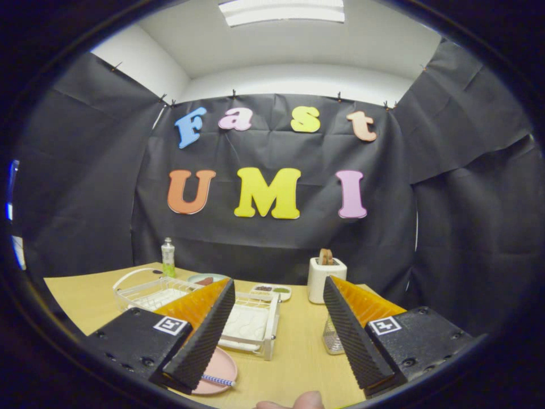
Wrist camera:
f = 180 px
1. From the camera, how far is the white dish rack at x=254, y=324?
The white dish rack at x=254, y=324 sits 0.364 m from the camera.
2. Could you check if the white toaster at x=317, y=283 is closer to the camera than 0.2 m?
no
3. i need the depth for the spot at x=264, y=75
Measured from the camera, the spot at x=264, y=75 is 1.071 m away.
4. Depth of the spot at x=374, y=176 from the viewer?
The estimated depth of the spot at x=374, y=176 from the camera is 0.866 m.
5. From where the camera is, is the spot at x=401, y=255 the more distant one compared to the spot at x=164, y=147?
no
